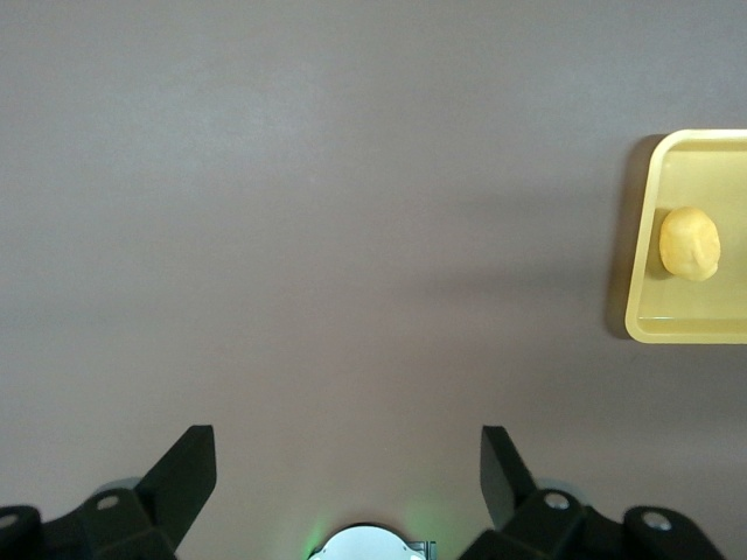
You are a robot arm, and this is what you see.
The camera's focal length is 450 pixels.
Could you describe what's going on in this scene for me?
The camera looks down on a plain greyish surface that is mostly bare. At the right is a yellow tray with a rounded, pale yellow lump in it that looks like a potato. Two black gripper fingers reach in from the bottom corners, with a rounded white object and a faint green glow between them.
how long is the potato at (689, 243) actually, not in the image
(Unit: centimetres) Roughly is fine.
9 centimeters
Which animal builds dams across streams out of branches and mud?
Beavers build dams across streams using branches and mud.
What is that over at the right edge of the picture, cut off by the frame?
A shallow yellow tray
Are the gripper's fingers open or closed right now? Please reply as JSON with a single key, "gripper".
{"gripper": "open"}
